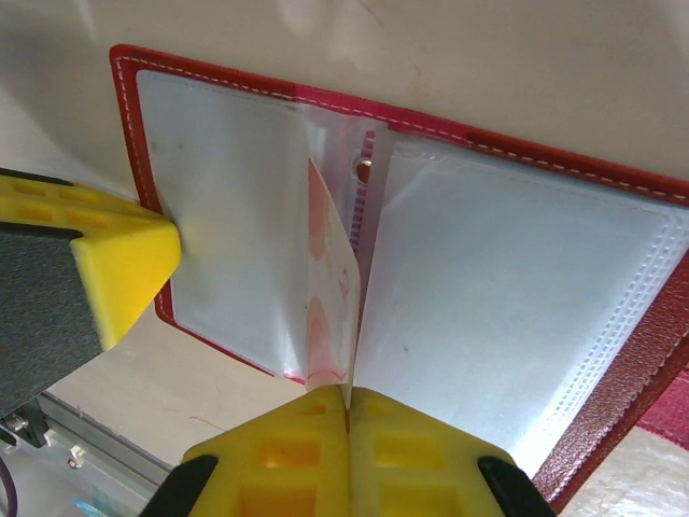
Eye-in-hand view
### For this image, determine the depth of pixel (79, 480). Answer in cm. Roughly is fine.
around 33 cm

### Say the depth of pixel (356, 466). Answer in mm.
around 60 mm

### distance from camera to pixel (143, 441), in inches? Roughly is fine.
around 10 in

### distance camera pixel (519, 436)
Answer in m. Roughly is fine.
around 0.12 m

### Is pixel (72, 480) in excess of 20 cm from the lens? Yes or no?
yes

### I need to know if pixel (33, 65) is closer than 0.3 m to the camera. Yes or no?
yes

